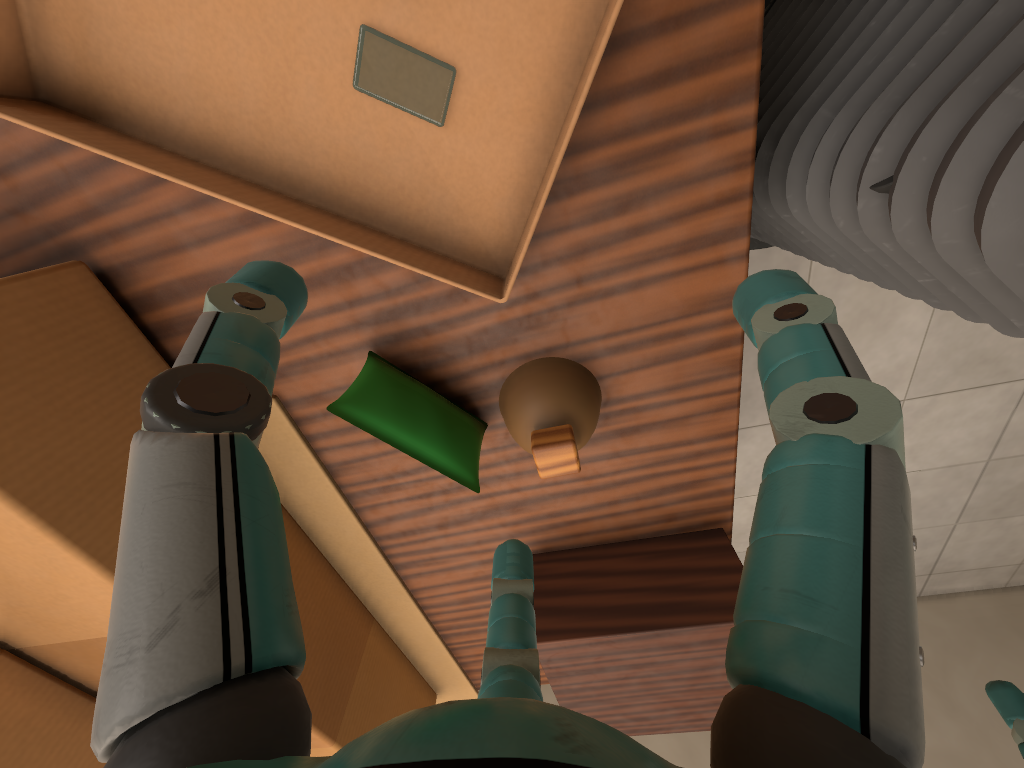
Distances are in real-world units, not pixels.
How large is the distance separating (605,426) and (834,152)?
0.408 m

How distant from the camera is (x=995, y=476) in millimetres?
1602

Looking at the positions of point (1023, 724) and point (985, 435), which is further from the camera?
point (985, 435)

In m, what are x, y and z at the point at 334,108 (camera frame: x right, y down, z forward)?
(-0.175, -0.271, 0.377)

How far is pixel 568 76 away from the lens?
36.1 centimetres

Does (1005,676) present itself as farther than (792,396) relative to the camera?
Yes

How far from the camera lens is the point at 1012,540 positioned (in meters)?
1.809

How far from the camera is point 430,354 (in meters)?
0.524

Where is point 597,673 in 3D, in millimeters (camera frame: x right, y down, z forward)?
(147, 497, 658)

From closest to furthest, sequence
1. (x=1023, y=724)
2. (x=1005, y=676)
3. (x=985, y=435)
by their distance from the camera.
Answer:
(x=1023, y=724) < (x=985, y=435) < (x=1005, y=676)

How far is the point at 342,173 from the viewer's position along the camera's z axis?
40.7 cm

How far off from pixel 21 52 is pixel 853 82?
82.0 centimetres

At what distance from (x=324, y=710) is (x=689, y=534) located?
0.709 metres

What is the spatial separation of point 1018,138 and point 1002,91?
0.043 metres

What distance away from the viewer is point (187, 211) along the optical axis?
0.435m

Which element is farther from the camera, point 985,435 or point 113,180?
point 985,435

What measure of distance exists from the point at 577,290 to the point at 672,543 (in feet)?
1.654

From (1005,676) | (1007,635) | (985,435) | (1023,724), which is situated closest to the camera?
(1023,724)

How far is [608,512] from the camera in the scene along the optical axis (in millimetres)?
681

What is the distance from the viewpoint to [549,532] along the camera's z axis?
713mm

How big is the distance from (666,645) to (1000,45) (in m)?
0.744

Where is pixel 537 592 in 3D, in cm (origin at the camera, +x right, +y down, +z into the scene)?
(4.5, 36.9, 67.9)

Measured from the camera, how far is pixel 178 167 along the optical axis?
369 mm
